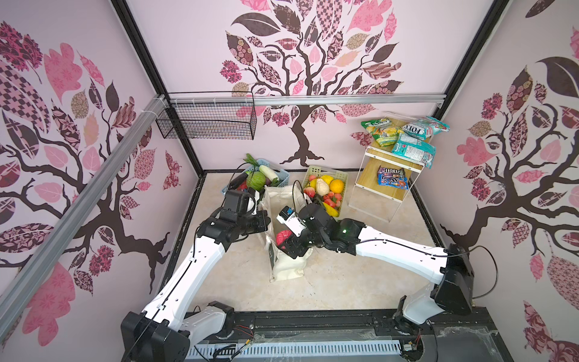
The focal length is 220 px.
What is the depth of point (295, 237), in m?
0.65
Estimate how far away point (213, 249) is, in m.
0.49
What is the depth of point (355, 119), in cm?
104.7
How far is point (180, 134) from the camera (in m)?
1.04
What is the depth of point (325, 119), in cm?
104.6
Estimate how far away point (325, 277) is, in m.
0.86
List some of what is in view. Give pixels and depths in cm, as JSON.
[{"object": "teal white snack bag", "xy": [425, 128], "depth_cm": 83.5}, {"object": "green yellow snack bag", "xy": [384, 131], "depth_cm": 86.1}, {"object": "white daikon radish", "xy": [271, 174], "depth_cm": 115.3}, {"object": "white wooden shelf rack", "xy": [396, 155], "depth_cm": 78.2}]
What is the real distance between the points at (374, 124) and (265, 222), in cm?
60.8
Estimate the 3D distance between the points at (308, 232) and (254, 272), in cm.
38.7
